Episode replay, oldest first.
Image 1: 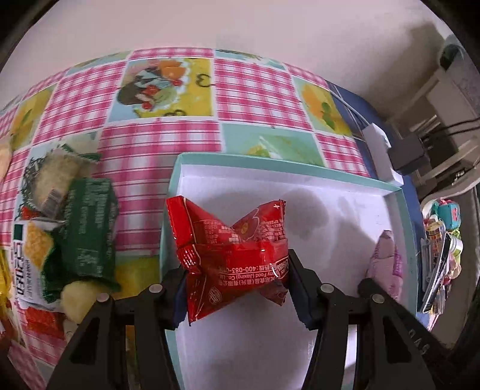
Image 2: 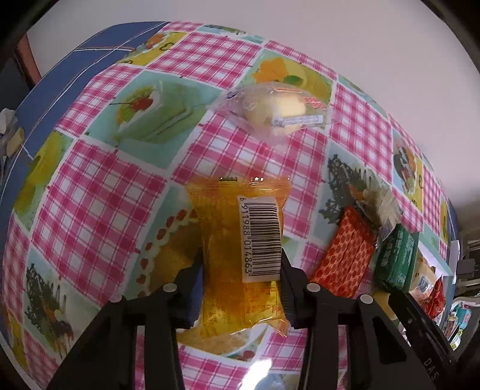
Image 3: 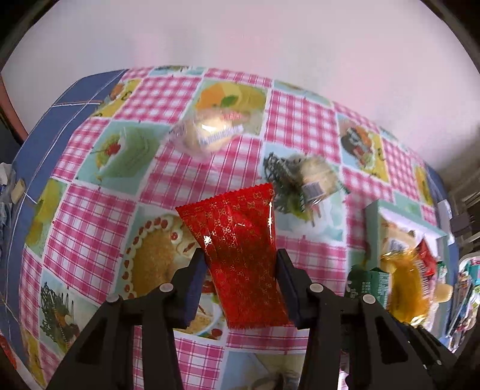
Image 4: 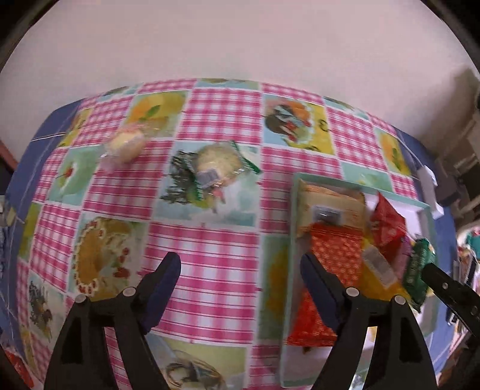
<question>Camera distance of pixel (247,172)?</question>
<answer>23.2 cm.</answer>
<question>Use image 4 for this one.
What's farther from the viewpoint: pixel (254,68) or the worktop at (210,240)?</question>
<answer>It would be pixel (254,68).</answer>
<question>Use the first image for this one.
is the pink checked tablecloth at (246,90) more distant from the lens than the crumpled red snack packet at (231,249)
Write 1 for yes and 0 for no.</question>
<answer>1</answer>
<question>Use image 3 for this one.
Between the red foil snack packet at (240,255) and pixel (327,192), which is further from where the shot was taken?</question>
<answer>That's pixel (327,192).</answer>
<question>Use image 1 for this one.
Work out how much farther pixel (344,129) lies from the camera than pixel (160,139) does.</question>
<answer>Roughly 9.0 cm farther from the camera.</answer>
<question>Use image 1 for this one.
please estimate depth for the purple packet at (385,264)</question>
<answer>I'd say 12.0 cm.</answer>
